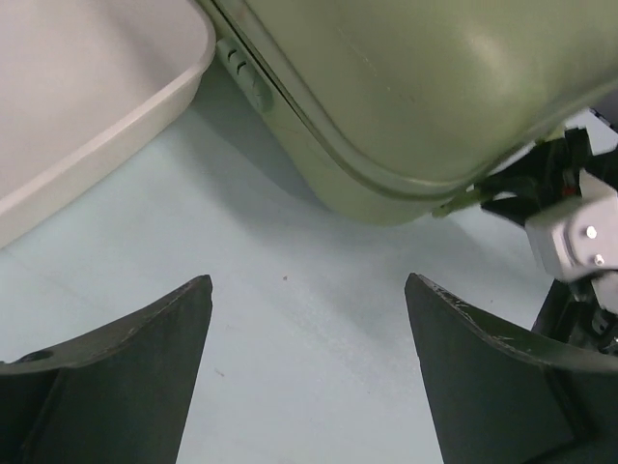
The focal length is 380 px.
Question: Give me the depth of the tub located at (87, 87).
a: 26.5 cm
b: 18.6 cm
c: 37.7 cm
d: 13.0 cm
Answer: c

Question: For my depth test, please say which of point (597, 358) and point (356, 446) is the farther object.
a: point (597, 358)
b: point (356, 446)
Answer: b

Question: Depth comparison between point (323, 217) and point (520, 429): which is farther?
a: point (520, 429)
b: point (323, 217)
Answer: b

